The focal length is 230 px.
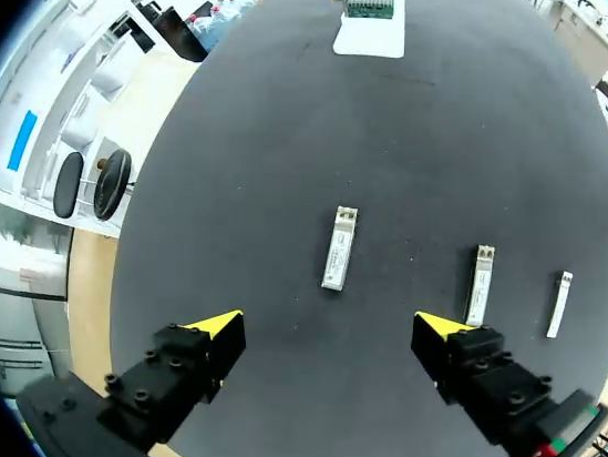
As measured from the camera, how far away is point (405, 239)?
15.0 centimetres

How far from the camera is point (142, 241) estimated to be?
0.221 metres

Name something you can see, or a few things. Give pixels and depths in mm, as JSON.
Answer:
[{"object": "black table", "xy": [296, 125], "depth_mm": 197}]

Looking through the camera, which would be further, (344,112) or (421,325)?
(344,112)

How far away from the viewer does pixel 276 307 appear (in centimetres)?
16.4

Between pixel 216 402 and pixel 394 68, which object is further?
pixel 394 68

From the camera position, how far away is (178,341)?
6.4 centimetres

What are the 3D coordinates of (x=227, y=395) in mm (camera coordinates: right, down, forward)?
(-70, 143, 156)

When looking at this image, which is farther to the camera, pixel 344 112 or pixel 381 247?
pixel 344 112

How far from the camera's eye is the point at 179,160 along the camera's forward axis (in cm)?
23.0

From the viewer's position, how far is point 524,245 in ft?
0.391

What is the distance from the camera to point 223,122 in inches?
8.85

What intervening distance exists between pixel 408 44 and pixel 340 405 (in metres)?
0.361

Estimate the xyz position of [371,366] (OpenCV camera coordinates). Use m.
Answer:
(0.044, 0.095, 0.135)

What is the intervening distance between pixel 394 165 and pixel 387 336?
0.125m

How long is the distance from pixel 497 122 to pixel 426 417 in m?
0.261

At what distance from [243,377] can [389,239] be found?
159mm

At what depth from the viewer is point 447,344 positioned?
0.061m
